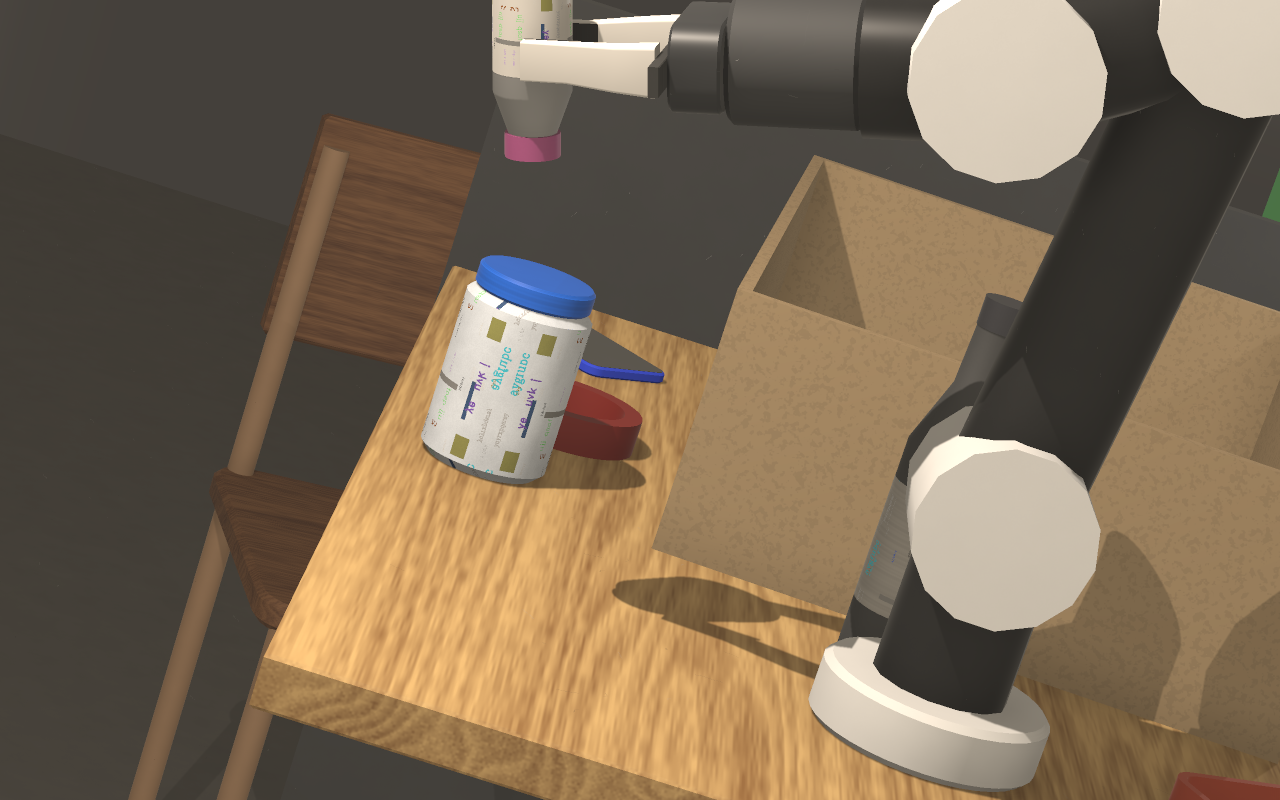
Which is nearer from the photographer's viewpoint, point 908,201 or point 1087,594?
point 1087,594

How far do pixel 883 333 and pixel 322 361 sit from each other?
134.12 inches

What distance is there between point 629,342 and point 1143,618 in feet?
2.135

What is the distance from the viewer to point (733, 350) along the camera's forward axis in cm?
206.4

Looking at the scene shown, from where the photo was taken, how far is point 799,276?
2651mm

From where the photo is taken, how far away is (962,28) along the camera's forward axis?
67.70 inches

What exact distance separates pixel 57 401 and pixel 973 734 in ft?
11.798

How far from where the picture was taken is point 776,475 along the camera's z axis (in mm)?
2077

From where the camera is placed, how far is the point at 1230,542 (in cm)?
205.0

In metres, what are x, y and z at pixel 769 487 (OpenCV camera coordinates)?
(0.078, 0.053, 2.079)

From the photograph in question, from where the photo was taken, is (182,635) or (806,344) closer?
(806,344)

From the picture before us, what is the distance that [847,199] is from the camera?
103.70 inches

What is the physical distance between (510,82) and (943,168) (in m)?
1.036

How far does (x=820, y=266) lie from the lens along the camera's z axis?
2647mm

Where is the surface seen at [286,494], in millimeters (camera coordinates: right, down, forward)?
(-368, 98, 3579)

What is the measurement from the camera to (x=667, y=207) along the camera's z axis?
2810 millimetres

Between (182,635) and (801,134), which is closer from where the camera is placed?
(801,134)
